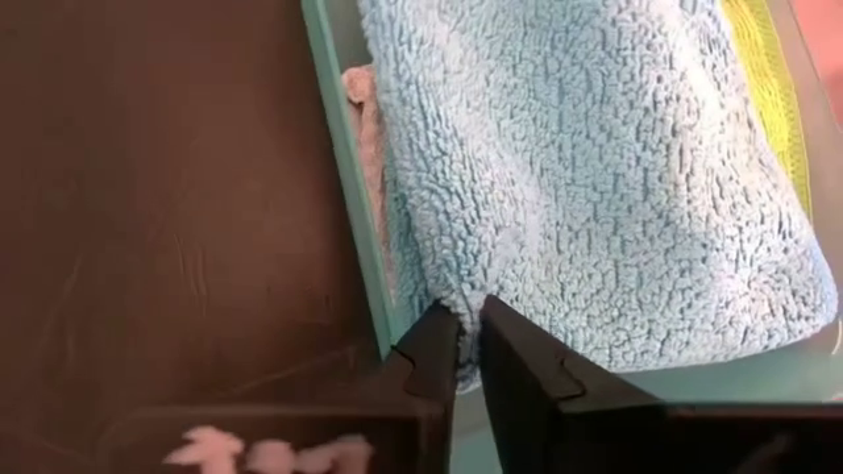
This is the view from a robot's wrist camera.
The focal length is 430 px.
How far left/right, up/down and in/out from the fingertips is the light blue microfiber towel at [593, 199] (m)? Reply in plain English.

To get to the light blue microfiber towel at [593, 199]: 0.040 m right, 0.022 m up and 0.027 m forward.

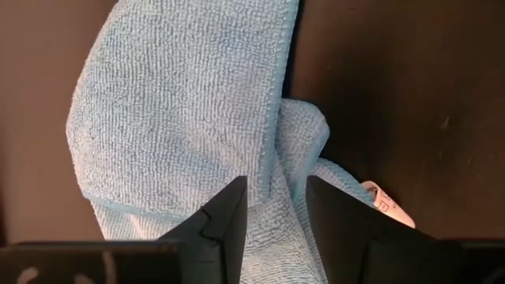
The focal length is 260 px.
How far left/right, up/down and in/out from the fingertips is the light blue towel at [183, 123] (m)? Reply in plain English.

To get to the light blue towel at [183, 123]: 0.045 m left, 0.022 m up and 0.026 m forward.

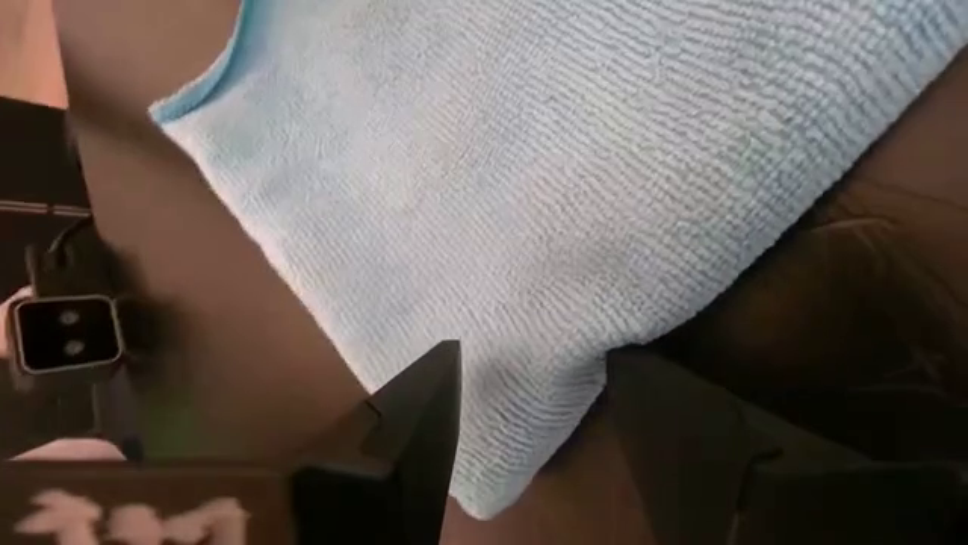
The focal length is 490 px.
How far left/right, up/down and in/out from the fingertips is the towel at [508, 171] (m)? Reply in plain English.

To get to the towel at [508, 171]: 0.005 m left, 0.038 m up and 0.022 m forward.

